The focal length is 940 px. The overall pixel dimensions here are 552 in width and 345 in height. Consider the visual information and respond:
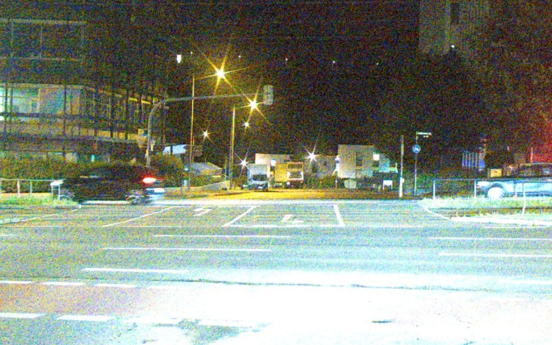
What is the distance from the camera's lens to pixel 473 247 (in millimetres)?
17889

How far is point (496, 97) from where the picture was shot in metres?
50.4

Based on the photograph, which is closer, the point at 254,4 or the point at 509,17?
the point at 254,4

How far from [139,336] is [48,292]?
322cm

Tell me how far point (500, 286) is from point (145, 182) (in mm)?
26889

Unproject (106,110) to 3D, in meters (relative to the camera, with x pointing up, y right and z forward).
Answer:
(4.06, -11.45, 66.29)

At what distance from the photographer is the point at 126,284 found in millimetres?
12395

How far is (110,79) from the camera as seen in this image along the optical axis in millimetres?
63630

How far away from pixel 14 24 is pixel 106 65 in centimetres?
659

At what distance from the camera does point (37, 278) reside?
13.0 metres

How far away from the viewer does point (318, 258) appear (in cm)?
1575

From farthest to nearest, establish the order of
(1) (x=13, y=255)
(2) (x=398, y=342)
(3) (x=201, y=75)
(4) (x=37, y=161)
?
(3) (x=201, y=75)
(4) (x=37, y=161)
(1) (x=13, y=255)
(2) (x=398, y=342)

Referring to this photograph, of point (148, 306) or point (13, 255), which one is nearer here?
point (148, 306)

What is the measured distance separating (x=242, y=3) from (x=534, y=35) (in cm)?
2571

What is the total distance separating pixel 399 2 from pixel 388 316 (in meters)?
21.9

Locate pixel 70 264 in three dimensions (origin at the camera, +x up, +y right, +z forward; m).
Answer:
(-1.33, -3.10, 14.90)

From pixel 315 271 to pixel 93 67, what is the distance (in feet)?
167

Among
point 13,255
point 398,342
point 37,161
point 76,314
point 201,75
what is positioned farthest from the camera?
point 201,75

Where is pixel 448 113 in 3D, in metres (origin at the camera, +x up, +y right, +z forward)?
(3.44, 10.54, 56.92)

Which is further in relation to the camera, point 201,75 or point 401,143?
point 201,75

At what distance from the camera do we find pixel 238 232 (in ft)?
71.9

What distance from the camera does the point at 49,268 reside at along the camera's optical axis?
47.1 ft

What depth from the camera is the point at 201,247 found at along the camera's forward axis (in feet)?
59.0
